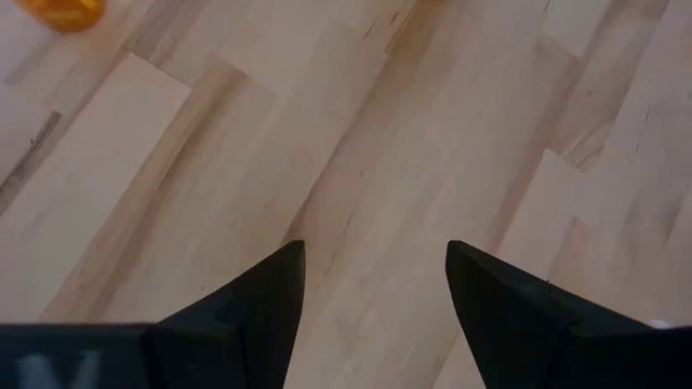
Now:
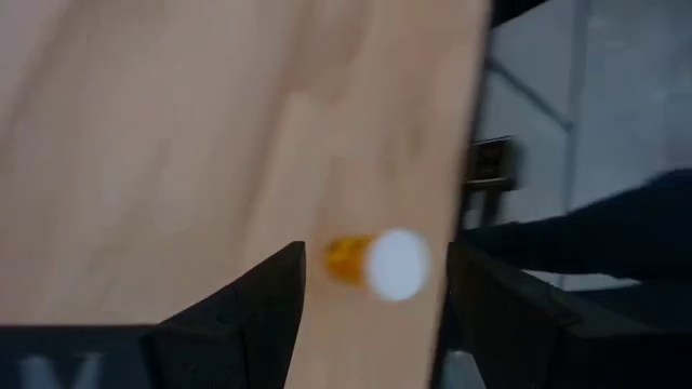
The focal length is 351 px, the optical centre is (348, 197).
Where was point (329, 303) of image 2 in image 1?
hidden
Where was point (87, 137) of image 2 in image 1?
[381, 173]
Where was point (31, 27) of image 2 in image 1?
[364, 81]
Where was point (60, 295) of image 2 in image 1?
[340, 300]
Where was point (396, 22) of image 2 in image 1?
[667, 83]
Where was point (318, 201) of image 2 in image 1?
[552, 264]
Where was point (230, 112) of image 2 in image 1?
[490, 165]
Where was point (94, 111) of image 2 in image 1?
[390, 152]
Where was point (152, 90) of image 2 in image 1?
[434, 138]
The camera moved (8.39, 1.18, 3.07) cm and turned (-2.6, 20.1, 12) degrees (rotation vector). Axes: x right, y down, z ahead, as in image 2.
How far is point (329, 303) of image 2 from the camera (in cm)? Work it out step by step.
Same point in image 1: hidden, so can't triangulate
Depth by eye ≈ 27.0 cm
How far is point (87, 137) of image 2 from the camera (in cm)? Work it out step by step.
Same point in image 1: (381, 173)
Lens distortion: small
Without the rotation = (381, 173) rotated by (2.6, -20.1, -12) degrees = (249, 163)
Parallax in x = 249 − 87 = 162 px
Pixels from centre = 249 − 348 = -99 px
Depth = (focal length × move right − pixels from centre × move ahead) / parallax = (351 × 8.39 − (-99) × 3.07) / 162 = (2944.89 − (-303.93)) / 162 = 3248.82 / 162 = 20.1 cm
